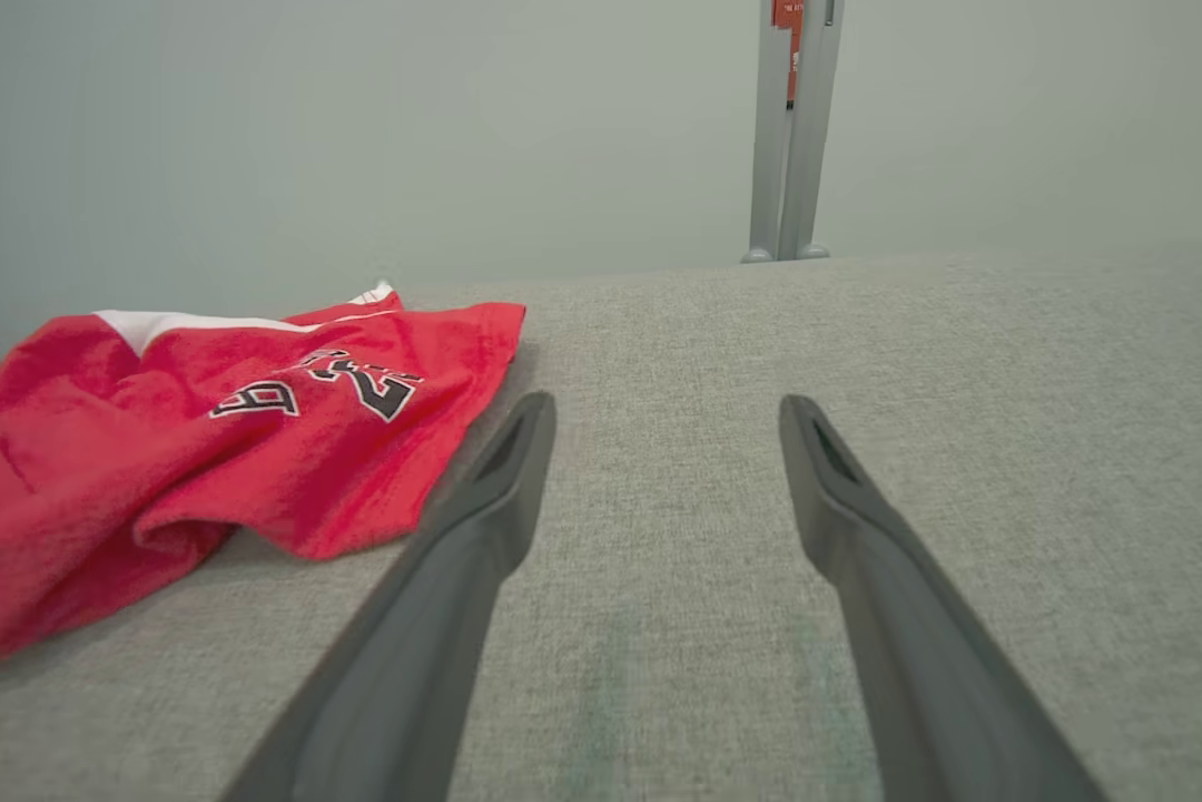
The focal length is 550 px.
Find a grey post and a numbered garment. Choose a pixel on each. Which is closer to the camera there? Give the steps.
Grey post: pixel (789, 135), depth ≈ 57.3 cm
Numbered garment: pixel (194, 444), depth ≈ 15.4 cm
Compare the depths: 15.4 < 57.3
Closer to the camera: numbered garment
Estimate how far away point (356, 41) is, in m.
0.491
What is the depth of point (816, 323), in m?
0.258
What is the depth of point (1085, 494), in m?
0.165
